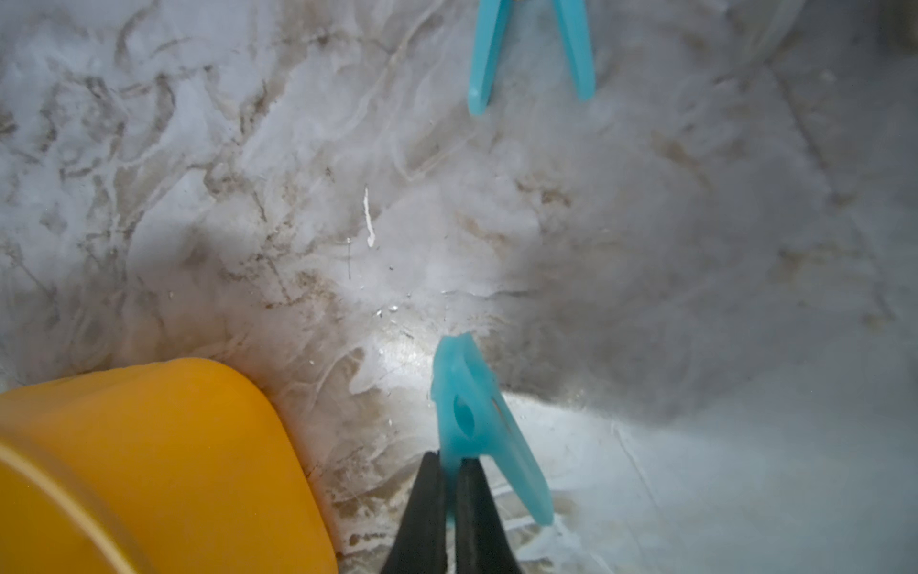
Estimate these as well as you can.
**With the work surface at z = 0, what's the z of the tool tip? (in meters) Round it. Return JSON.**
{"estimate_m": 0.03}

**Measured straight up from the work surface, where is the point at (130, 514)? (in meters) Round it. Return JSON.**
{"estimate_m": 0.06}

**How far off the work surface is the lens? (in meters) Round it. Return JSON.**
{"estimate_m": 0.10}

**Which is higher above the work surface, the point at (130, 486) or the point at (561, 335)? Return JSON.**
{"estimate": "point at (130, 486)"}

